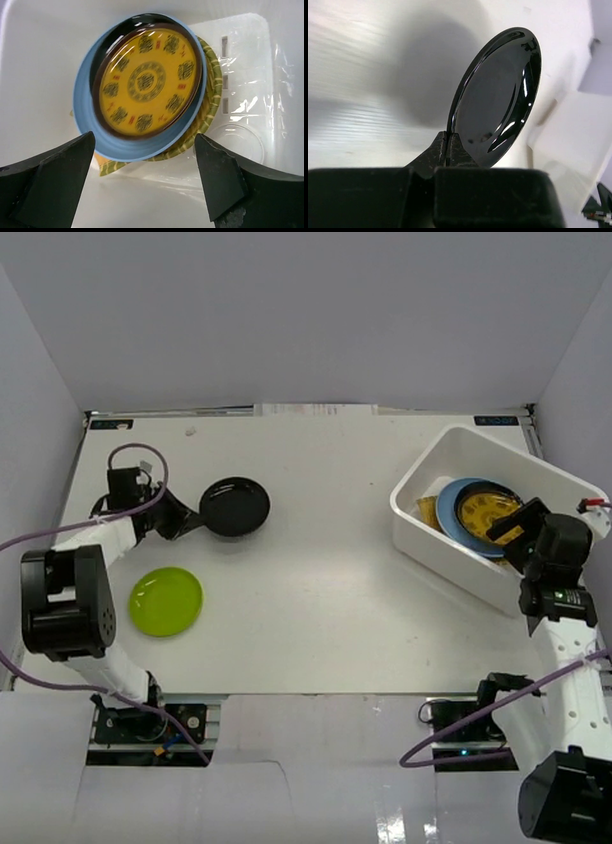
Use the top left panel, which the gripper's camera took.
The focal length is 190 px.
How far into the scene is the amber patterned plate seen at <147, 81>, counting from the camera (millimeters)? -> It's about 233 millimeters away.
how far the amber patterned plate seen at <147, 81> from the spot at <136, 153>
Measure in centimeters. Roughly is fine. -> About 9 centimeters, straight-line.
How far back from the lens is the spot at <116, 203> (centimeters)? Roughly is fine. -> Approximately 22 centimeters.
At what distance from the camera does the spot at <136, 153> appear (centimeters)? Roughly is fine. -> That's 22 centimeters.
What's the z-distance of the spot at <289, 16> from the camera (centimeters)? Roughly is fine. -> The camera is 19 centimeters from the spot at <289, 16>.
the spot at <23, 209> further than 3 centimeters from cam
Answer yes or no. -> Yes.
